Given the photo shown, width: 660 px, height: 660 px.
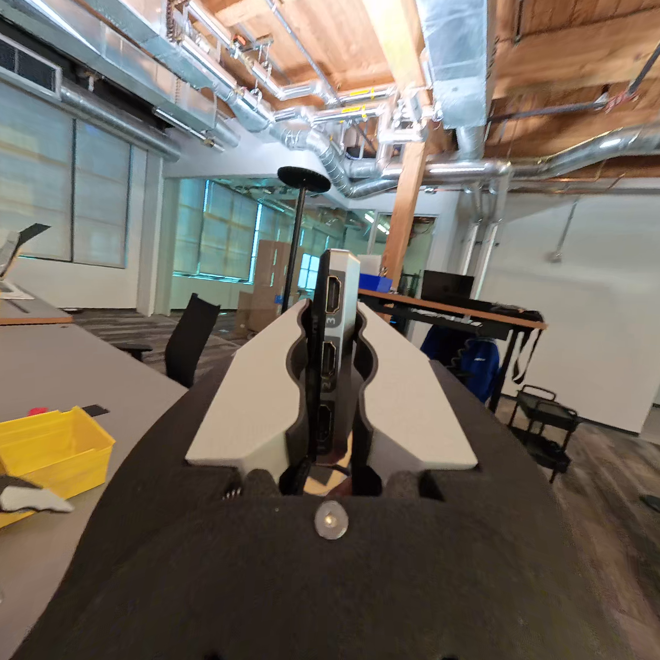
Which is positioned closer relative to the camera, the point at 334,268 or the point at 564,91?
the point at 334,268

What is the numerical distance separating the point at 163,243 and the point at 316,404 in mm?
5941

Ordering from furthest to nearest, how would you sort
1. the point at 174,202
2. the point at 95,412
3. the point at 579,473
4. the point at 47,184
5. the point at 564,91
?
the point at 174,202 → the point at 47,184 → the point at 564,91 → the point at 579,473 → the point at 95,412

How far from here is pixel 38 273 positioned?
3973 millimetres

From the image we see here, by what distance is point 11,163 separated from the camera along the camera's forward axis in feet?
11.636

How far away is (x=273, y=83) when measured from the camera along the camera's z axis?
284.9 centimetres

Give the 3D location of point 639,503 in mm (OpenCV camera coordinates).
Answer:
(2370, 1328, 2120)

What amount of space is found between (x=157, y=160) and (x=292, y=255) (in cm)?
427.2

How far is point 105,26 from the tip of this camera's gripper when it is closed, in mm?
3982

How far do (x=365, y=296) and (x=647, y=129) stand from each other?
259.7cm

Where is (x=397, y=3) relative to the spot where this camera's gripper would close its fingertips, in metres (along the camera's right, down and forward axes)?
(0.403, -1.946, 1.511)

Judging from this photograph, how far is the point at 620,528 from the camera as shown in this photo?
1.809 metres

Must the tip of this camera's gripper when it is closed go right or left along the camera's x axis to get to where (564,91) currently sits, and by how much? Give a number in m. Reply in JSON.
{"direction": "right", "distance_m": 2.344}

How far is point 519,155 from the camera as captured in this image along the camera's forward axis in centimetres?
333.7

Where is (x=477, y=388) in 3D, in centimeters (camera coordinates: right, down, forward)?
(104.1, 41.2, 194.7)

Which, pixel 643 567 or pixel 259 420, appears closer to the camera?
pixel 259 420

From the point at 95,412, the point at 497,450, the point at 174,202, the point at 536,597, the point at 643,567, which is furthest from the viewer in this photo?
the point at 174,202

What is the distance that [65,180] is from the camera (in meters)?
4.000

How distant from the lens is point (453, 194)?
374.9cm

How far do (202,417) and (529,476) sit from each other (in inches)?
3.09

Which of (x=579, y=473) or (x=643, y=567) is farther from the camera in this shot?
(x=579, y=473)

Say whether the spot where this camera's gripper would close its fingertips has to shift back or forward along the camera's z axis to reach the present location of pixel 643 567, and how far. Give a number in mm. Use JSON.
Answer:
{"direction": "forward", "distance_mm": 1380}

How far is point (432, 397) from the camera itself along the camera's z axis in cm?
7.9

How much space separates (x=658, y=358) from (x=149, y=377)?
5.174 meters

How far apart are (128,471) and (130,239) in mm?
6087

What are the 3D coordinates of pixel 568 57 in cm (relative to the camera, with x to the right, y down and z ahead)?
(185.2, -211.6, 214.8)

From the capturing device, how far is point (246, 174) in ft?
12.614
